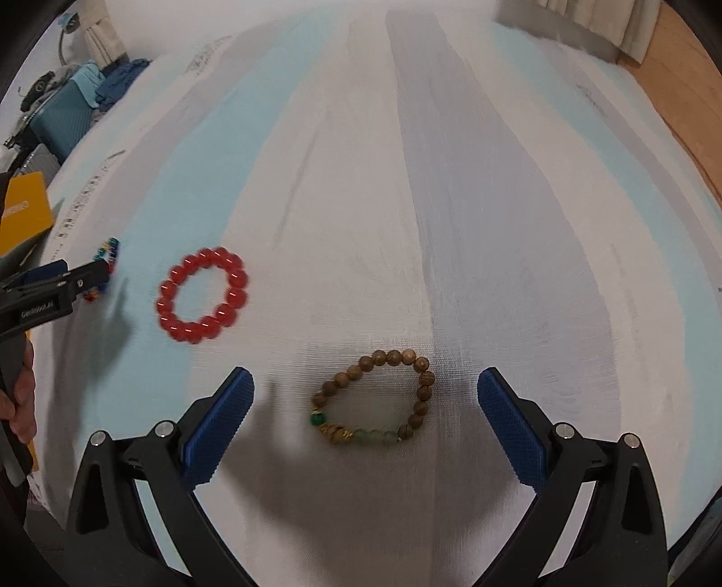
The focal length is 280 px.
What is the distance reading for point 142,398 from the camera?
136 mm

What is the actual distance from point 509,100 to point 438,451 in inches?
17.61

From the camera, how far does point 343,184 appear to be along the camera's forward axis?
0.21 metres

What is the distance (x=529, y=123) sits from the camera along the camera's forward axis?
27.0 centimetres

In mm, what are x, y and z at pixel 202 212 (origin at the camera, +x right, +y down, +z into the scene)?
(-145, -72, 204)

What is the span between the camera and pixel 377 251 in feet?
0.59

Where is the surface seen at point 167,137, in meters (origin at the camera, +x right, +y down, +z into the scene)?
(-0.308, -0.240, 0.289)

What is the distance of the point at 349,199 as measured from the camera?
0.20m

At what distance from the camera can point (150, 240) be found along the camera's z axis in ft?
0.64

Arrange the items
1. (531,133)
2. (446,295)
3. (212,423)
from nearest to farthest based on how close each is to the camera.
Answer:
(212,423), (446,295), (531,133)

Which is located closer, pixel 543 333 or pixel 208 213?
pixel 543 333

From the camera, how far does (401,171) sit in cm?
21.5

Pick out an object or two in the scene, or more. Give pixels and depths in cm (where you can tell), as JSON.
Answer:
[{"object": "red bracelet", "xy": [203, 295]}, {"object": "multicolour bracelet", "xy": [107, 253]}, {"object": "brown bracelet", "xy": [377, 398]}, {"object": "bed", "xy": [451, 190], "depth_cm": 20.5}]

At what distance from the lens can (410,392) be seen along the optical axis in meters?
0.14

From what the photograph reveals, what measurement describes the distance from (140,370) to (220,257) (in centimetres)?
10.5

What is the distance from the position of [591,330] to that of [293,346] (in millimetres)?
203

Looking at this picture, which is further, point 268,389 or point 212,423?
point 268,389

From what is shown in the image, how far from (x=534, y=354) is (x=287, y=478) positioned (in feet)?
0.53
